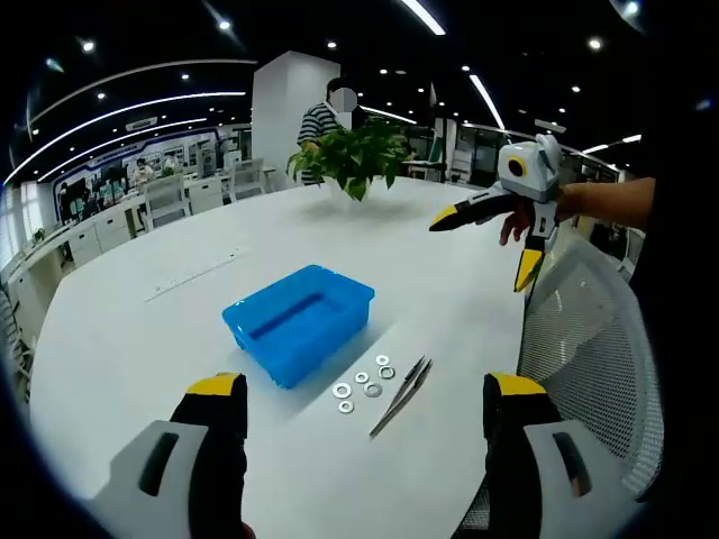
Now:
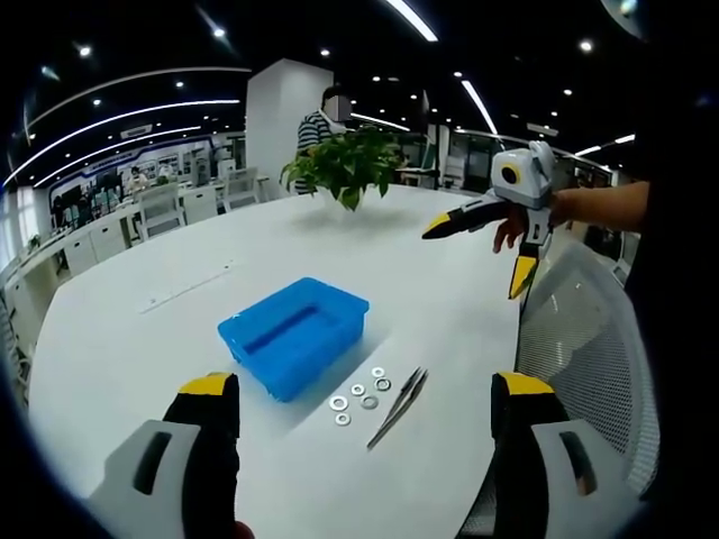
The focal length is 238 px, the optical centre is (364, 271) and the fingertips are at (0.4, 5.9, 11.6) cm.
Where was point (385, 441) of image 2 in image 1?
[388, 429]
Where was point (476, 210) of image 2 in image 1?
[483, 202]
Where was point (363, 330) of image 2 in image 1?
[368, 318]
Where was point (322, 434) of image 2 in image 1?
[325, 421]
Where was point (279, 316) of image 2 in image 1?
[284, 302]
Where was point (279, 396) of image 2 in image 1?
[282, 383]
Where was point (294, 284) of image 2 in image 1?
[300, 271]
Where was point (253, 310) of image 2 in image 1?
[257, 297]
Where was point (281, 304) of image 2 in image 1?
[286, 291]
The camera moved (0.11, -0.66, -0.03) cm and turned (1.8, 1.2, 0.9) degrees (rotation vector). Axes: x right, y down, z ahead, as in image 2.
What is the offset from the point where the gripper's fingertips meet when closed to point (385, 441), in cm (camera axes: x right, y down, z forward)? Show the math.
Same point in image 1: (388, 429)
Lens distortion: too large to triangulate
Depth by eye ≈ 18.7 cm
Right of the camera ≈ 2.0 cm
Down from the camera ≈ 16.5 cm
Offset = (right, down, depth) - fingertips = (2.0, 16.5, 18.7) - (0.4, 5.9, 11.6) = (1.6, 10.6, 7.1) cm
Between the fingers? no
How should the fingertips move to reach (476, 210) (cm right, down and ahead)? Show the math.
Same point in image 1: (483, 202)
Lens distortion: too large to triangulate
Depth by eye ≈ 28.7 cm
Right of the camera ≈ 15.1 cm
Down from the camera ≈ -8.1 cm
Offset = (right, down, depth) - fingertips = (15.1, -8.1, 28.7) - (0.4, 5.9, 11.6) = (14.7, -14.0, 17.1) cm
Between the fingers? no
